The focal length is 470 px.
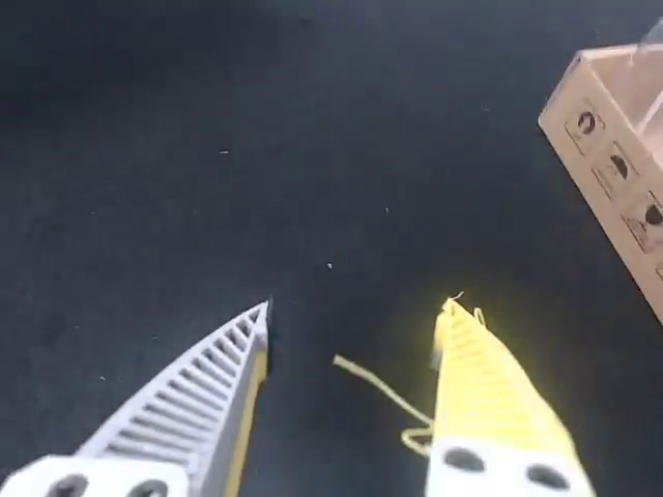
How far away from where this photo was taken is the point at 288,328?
8.83 inches

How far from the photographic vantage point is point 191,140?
28.6cm

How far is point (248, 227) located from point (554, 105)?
197 mm

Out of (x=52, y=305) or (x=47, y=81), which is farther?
(x=47, y=81)

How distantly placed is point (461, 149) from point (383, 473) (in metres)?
0.19

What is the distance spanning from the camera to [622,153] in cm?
24.2

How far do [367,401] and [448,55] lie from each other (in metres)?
0.26

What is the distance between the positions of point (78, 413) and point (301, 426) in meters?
0.10

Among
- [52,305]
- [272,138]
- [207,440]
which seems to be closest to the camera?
[207,440]

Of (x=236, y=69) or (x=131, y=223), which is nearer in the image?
(x=131, y=223)

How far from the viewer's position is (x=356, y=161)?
0.929 ft

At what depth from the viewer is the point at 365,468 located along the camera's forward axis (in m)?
0.19

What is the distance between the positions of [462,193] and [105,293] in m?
0.20

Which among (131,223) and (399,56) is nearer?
(131,223)

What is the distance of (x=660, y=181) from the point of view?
22.3 centimetres

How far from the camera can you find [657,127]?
0.27 m

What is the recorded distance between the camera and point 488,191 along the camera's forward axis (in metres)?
0.28

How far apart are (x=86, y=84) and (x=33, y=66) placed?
1.67 inches

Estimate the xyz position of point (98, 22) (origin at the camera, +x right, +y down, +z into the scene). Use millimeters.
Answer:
(-160, -162, 343)

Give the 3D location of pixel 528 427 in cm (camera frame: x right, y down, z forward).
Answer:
(3.7, 3.2, 8.4)

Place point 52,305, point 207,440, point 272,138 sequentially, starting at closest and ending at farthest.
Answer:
point 207,440, point 52,305, point 272,138

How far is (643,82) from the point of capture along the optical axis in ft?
0.84

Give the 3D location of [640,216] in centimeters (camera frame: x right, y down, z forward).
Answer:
(16.2, -1.4, 23.8)
